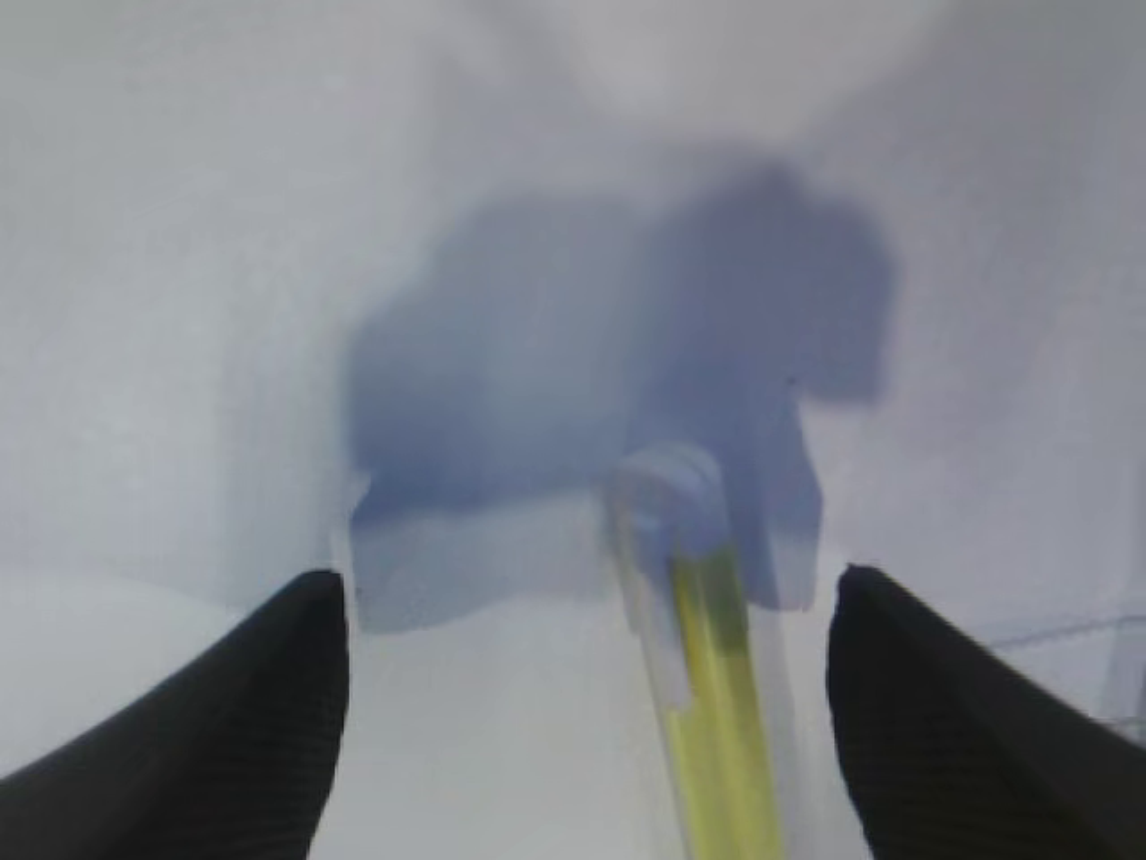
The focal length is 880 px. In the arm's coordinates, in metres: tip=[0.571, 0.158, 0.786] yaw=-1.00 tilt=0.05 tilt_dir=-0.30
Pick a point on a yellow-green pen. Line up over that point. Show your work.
Yellow-green pen: pixel (670, 518)
Going straight down, the gripper lands at: (587, 595)
Gap right in the picture ~ 0.010 m
Gap up in the picture ~ 0.016 m
Picture right, in the arm's axes = (cos(yaw), sin(yaw)) = (cos(-1.00), sin(-1.00)) = (0.540, -0.841)
Picture up, in the arm's axes = (-sin(yaw), cos(yaw)) = (0.841, 0.540)
Move = gap right * picture right + gap up * picture up = 0.010 * (0.540, -0.841) + 0.016 * (0.841, 0.540) = (0.019, 0.000) m
Goal = tip + move = (0.571, 0.158) + (0.019, 0.000) = (0.590, 0.158) m
Length of the move = sqrt(0.019**2 + 0.000**2) = 0.019 m
Lined up before the move (within 0.02 m)? 0.019 < 0.02, so yes
